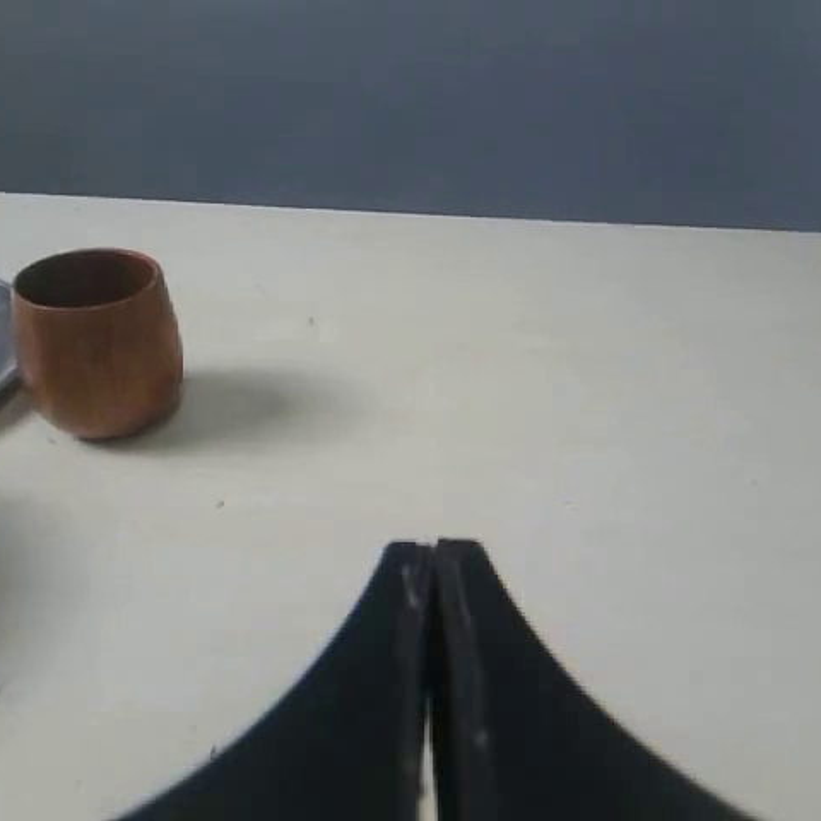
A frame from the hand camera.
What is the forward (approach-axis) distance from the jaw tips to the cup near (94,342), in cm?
26.1 centimeters forward.
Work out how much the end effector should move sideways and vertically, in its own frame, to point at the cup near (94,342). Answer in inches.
Move the gripper 6.0 inches to the left and 1.8 inches down.
